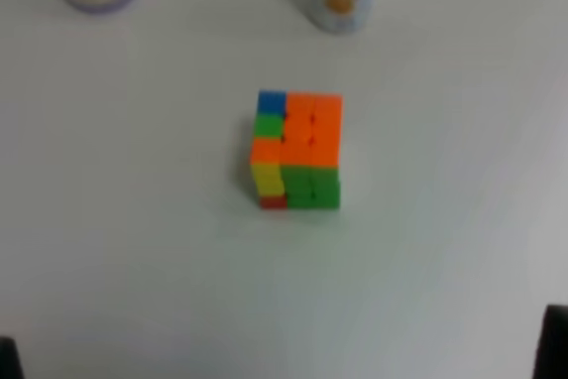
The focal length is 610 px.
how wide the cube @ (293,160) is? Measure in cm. roughly 5.3 centimeters
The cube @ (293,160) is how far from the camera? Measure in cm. roughly 36.3 centimeters
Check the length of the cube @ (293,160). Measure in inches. roughly 2.9 inches
